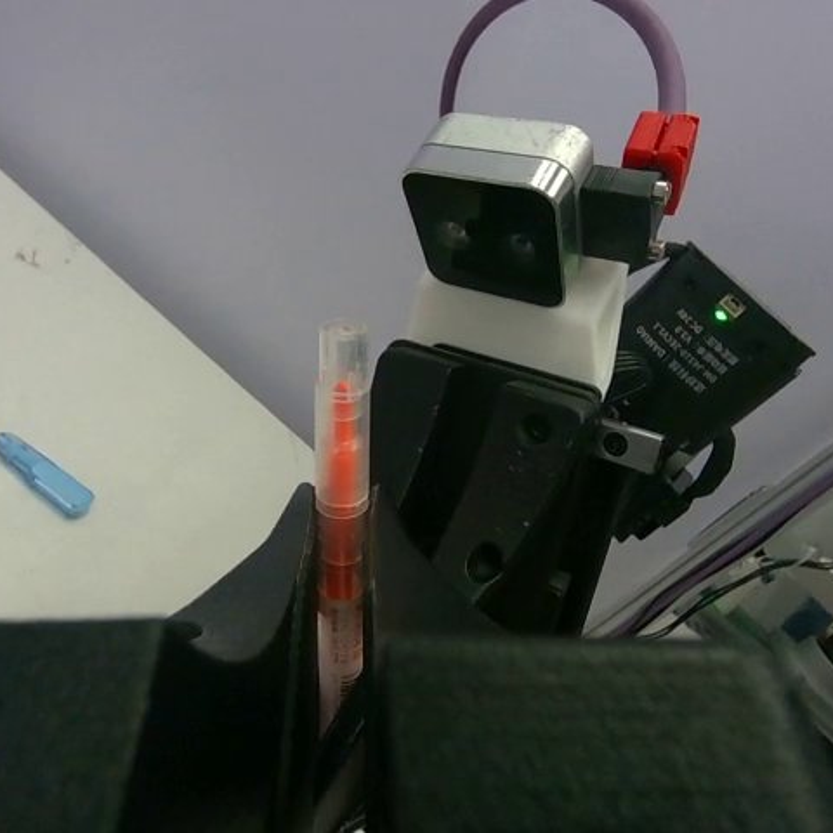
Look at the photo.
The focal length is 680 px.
gripper tip distance to the blue pen seen at (45, 478) - 41.9cm
